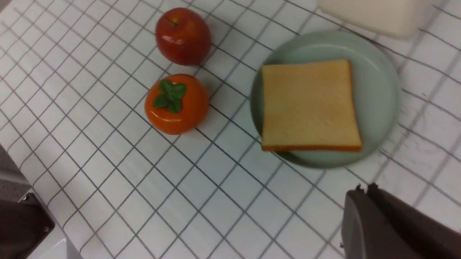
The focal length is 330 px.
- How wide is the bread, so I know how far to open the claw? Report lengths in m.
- 0.110 m.
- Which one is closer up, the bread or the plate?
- The bread.
